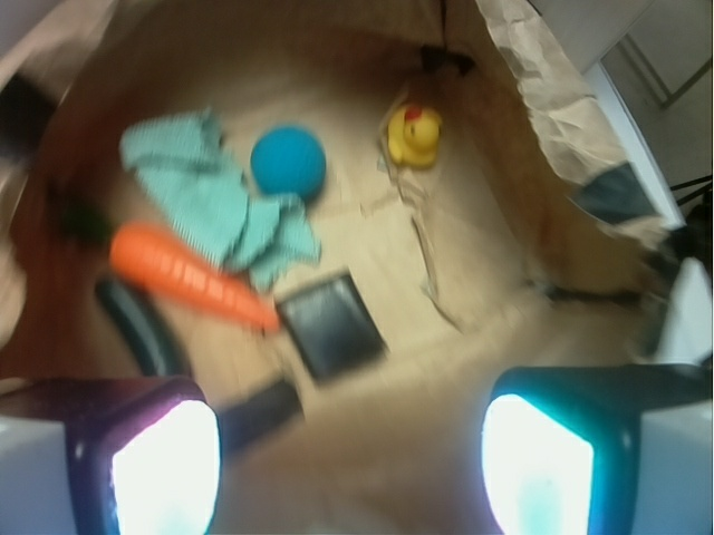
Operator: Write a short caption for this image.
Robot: Gripper above assorted toys and a cloth
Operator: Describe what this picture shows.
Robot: Seen between two glowing gripper fingers, a brown paper-like surface holds a yellow rubber duck, a blue ball, a teal cloth, an orange toy carrot and several dark objects.
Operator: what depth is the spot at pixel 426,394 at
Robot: 20.1cm.
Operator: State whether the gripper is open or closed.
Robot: The gripper is open.
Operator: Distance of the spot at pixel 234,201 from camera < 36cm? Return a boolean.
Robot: True
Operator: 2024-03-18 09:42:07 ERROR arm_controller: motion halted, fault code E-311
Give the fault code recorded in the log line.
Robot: E-311
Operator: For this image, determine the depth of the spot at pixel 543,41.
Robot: 12.0cm.
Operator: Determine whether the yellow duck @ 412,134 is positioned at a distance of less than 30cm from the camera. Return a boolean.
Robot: True
